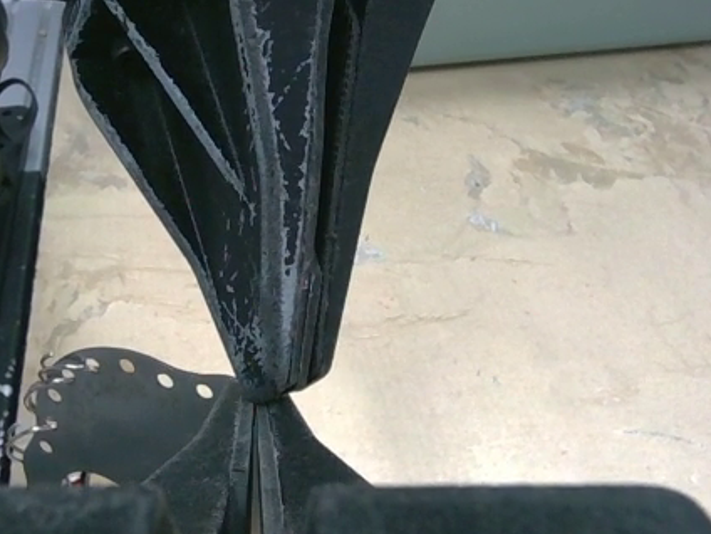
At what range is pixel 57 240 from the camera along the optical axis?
1.294 feet

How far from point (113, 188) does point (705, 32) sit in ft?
1.434

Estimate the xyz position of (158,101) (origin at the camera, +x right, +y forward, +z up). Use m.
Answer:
(-0.039, 0.140, 0.033)

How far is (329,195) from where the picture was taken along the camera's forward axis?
119 millimetres

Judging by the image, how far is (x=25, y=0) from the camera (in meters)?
0.606

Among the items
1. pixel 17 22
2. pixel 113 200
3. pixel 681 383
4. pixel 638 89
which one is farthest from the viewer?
pixel 17 22

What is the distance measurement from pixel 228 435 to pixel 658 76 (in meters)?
0.512

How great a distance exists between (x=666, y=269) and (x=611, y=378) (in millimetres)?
84

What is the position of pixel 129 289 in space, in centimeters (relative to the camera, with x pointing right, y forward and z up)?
(-11.8, 37.0, -1.2)

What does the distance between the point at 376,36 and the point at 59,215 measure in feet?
1.132

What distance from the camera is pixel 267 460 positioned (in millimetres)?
96

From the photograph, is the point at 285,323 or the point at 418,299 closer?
the point at 285,323

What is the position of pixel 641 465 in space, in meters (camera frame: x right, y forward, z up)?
(0.114, 0.312, -0.080)

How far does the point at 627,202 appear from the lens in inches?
17.08

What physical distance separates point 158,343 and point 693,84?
0.408m

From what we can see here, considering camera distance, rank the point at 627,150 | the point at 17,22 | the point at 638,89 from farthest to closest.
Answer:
the point at 17,22, the point at 638,89, the point at 627,150

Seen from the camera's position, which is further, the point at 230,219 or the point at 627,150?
the point at 627,150

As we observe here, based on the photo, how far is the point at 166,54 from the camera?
125mm

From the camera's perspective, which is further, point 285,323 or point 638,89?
point 638,89

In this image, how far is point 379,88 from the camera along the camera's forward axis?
0.118 metres

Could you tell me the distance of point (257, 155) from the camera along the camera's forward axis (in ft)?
0.361

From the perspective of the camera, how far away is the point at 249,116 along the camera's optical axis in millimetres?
117

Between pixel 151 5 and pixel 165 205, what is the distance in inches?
1.44
